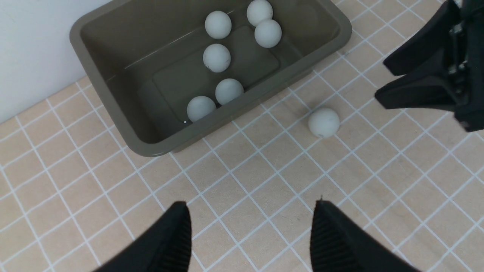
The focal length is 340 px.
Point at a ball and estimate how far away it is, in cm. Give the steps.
Location: (323, 122)
Opposite edges: (308, 122), (339, 122)
Apparent size = 339 - 308 = 31 px
True size ~ 4.0 cm
Distance from the camera = focal length * true size / apparent size = 340 * 4.0 / 31 = 43.9 cm
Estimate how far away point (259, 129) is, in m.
0.471
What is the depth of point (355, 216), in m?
0.419
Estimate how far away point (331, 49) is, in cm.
41.0
